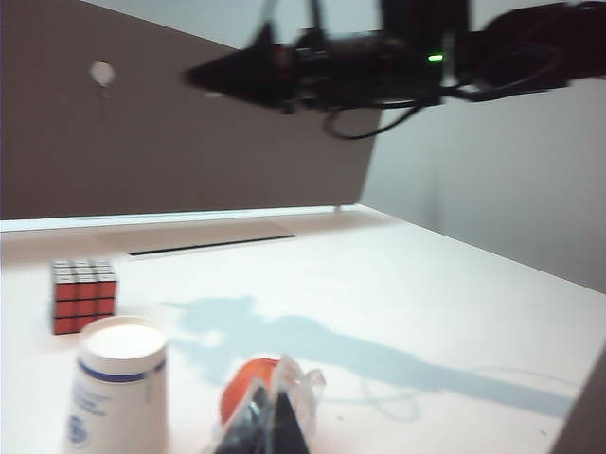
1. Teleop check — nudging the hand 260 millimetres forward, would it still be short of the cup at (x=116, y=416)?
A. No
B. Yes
A.
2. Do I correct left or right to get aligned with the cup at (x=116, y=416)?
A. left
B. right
A.
